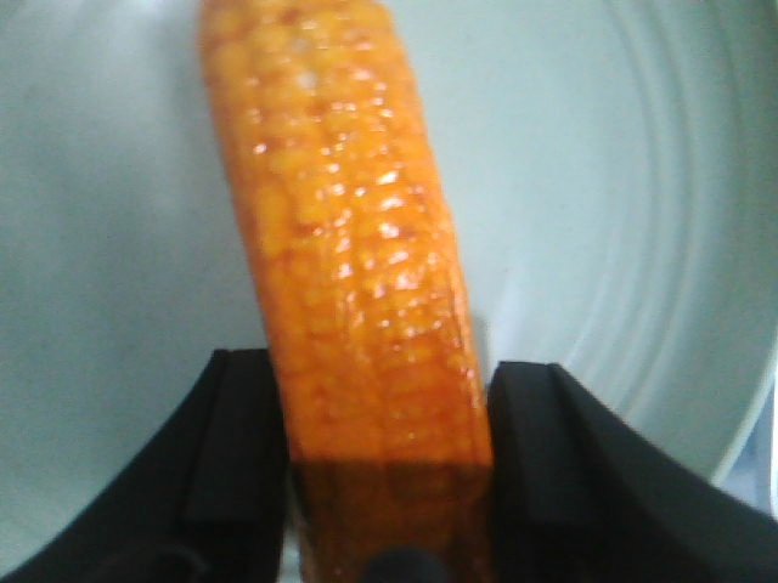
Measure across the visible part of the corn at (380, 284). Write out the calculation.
Actual span ≈ 3.2 cm
Edge pixels: (262, 308), (461, 268)
Apparent span = √((461 − 262)² + (308 − 268)²) = 203 px
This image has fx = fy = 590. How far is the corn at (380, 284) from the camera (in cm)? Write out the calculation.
Distance = focal length × actual span / apparent span = 590 × 3.2 / 203 = 9.3 cm
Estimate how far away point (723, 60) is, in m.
0.127
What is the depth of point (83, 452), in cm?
11.9
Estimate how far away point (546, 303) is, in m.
0.141
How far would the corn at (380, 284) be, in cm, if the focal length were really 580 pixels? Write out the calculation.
Distance = focal length × actual span / apparent span = 580 × 3.2 / 203 = 9.1 cm
